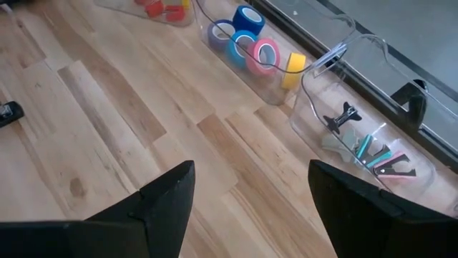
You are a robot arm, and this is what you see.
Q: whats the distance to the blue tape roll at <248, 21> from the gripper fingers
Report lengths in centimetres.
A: 40.0 centimetres.
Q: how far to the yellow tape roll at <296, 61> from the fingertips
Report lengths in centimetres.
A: 31.7 centimetres.
